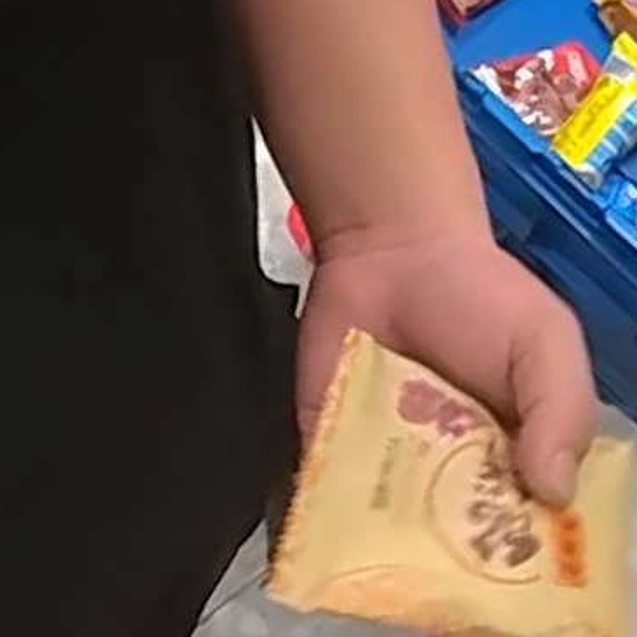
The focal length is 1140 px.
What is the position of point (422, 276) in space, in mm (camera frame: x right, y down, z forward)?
(34, -13, 365)

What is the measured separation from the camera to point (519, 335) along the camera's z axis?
0.345 metres

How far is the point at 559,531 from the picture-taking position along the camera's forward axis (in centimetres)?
31.9

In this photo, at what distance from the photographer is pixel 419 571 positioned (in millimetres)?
307

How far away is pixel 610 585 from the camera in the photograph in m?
0.322

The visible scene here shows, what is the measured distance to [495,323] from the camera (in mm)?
350

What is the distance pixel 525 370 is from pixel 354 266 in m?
0.070

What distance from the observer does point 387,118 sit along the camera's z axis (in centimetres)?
37.5

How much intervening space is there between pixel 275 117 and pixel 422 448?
134 mm

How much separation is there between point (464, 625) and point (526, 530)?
33 mm

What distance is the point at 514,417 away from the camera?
13.68 inches

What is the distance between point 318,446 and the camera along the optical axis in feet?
1.082

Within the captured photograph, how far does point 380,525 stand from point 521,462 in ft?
0.150

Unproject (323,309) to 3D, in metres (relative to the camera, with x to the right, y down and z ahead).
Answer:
(0.002, -0.003, 0.381)

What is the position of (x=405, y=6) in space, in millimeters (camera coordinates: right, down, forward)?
(29, -104, 380)

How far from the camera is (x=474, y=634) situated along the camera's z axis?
0.303 meters
